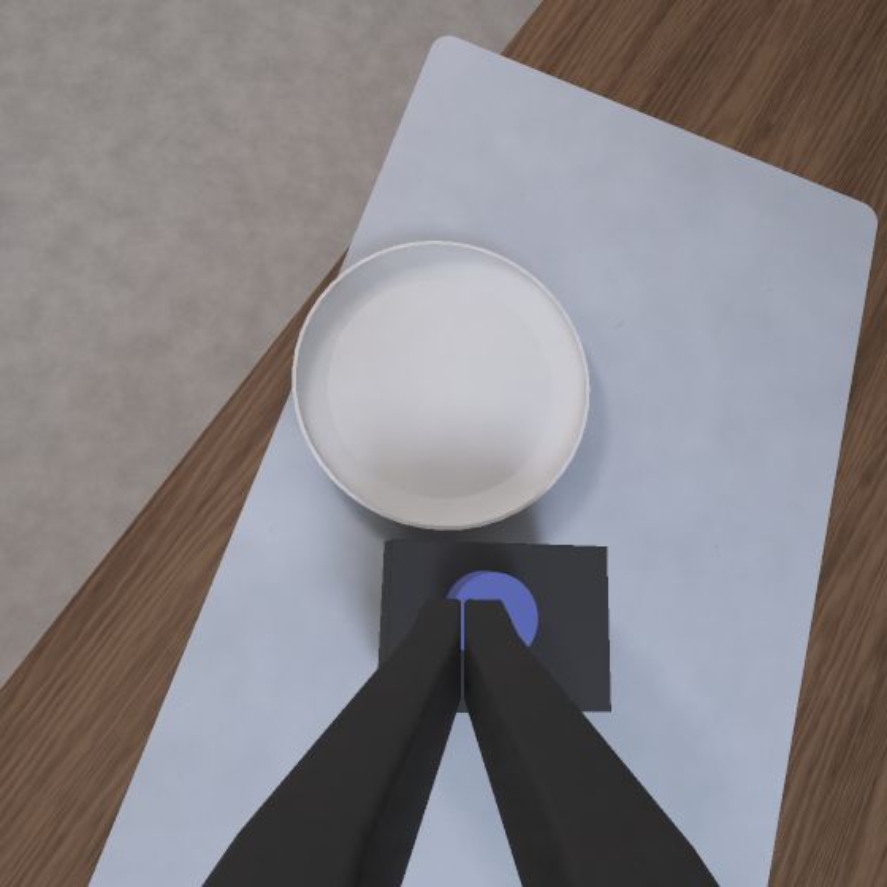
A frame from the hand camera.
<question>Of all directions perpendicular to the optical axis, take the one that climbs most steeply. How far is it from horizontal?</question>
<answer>13 deg</answer>
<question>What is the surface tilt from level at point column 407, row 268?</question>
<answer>26 deg</answer>
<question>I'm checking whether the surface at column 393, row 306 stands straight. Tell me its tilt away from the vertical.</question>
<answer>90 deg</answer>
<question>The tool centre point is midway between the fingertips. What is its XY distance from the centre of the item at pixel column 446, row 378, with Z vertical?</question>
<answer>10.4 cm</answer>
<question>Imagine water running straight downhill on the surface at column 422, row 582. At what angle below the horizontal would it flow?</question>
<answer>0 deg</answer>
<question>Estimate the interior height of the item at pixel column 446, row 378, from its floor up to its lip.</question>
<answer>1.2 cm</answer>
